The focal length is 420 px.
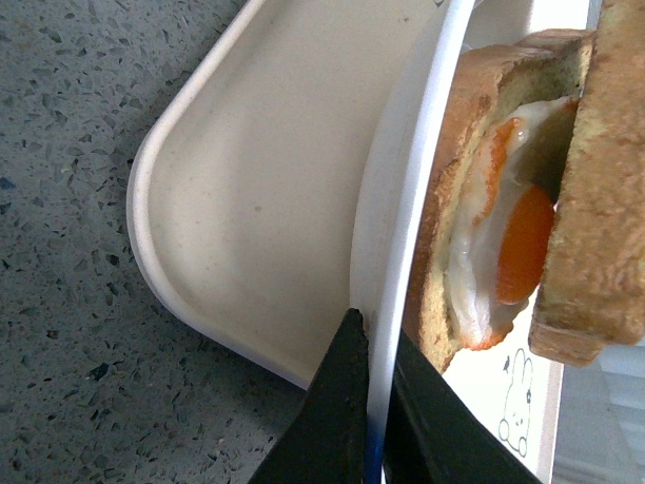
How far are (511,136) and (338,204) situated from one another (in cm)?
6.1

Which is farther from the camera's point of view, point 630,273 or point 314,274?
point 314,274

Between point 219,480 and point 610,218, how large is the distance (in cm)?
11.5

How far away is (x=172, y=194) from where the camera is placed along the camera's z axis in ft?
0.32

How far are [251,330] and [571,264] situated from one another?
7.9cm

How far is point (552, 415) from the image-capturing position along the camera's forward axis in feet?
0.86

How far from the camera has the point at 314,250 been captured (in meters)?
0.14

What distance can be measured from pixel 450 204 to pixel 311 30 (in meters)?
0.08

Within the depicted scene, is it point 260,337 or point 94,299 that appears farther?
point 260,337

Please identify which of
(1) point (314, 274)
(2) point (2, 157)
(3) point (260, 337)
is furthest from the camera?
(1) point (314, 274)

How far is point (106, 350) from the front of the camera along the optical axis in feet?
0.30

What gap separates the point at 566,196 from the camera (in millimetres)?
91

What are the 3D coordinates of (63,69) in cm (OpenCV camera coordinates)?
(-5.5, -3.7, 9.0)

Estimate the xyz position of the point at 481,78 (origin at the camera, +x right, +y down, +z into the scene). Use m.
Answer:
(0.044, -0.045, 0.115)

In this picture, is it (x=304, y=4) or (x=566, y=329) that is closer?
(x=566, y=329)

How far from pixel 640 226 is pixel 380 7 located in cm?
13.1

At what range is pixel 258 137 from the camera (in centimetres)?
12.5

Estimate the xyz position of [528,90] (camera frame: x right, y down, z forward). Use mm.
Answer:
(60, -45, 123)

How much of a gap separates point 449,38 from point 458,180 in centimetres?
4.9

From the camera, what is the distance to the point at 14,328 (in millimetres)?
80

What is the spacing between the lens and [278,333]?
123mm

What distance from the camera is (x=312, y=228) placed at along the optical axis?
0.459 ft

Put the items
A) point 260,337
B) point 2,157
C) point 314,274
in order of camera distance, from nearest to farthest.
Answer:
point 2,157 < point 260,337 < point 314,274
